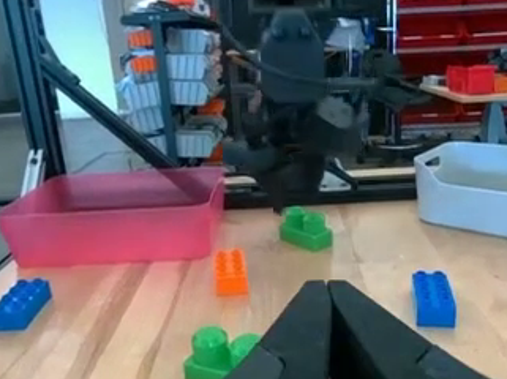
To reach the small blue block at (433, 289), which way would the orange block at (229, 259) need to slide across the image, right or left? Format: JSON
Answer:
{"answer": "right"}
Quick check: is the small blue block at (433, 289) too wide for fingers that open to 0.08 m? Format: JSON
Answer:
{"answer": false}
